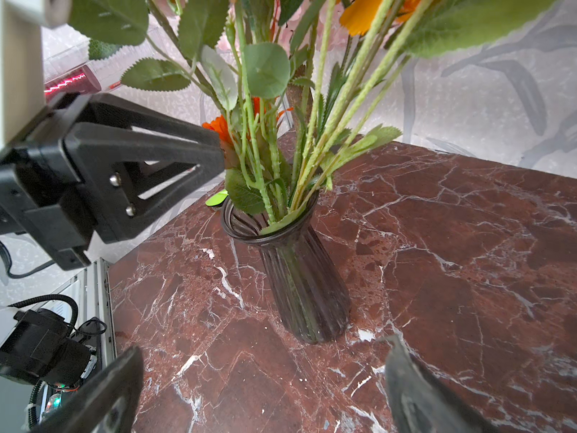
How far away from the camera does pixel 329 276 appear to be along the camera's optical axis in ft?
0.939

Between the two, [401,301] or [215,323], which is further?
[215,323]

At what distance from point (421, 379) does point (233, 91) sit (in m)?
0.172

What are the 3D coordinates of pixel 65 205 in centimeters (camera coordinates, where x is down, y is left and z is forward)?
(-0.5, 10.9, 10.8)

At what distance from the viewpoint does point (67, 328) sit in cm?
37.4

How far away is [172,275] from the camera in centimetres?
50.7

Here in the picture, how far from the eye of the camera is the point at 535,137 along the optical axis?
0.425 meters

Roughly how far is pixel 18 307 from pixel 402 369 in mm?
535

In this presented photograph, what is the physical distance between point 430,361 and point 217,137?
12.61 inches

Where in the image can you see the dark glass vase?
(302, 285)

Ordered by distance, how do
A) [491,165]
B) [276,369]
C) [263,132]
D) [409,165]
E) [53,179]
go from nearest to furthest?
[53,179]
[263,132]
[276,369]
[491,165]
[409,165]

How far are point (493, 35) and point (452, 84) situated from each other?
426 mm

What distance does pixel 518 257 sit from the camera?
34.6 centimetres

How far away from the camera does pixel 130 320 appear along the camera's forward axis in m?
0.458

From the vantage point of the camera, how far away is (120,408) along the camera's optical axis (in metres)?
0.074

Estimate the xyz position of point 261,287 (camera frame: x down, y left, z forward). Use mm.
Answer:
(117, 50, 424)

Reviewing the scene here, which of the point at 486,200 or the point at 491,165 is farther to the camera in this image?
the point at 491,165

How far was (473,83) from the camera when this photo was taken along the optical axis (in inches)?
17.38
